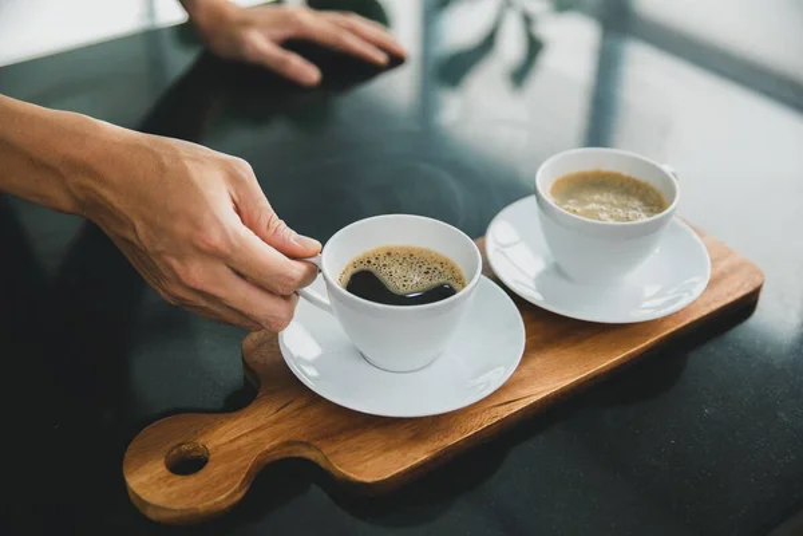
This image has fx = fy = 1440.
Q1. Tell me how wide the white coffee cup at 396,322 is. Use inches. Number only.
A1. 3.7

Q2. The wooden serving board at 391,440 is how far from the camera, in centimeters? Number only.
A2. 85.2

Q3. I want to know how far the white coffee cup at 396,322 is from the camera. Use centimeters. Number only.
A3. 83.9

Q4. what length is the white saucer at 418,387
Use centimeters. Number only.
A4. 14.3

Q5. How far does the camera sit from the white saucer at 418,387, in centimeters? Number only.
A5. 87.5

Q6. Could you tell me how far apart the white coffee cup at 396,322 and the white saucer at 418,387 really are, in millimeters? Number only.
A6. 56

